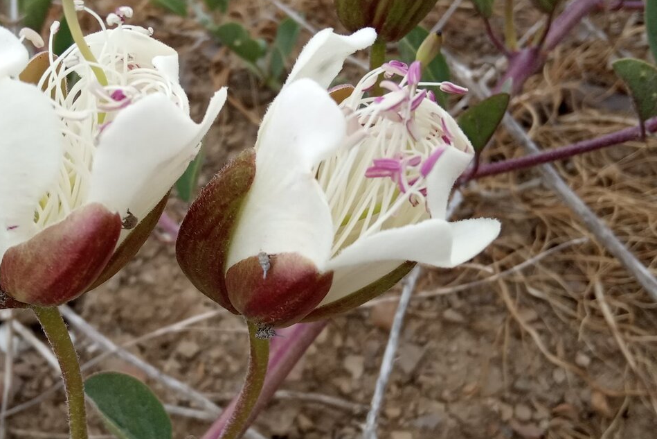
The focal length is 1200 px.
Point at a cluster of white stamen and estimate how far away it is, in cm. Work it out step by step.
Position in the image: (92, 106)
Edges: (41, 229), (129, 7)
Apparent size = sqrt((129 - 41)**2 + (229 - 7)**2) = 239 px
Actual size ~ 3.1 cm
Distance from the camera = focal length * actual size / apparent size = 1200 * 3.1 / 239 = 15.6 cm
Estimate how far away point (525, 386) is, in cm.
26.0
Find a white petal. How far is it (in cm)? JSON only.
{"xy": [1, 135], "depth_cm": 14.2}
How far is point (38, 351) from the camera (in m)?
0.268
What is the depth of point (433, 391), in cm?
25.9
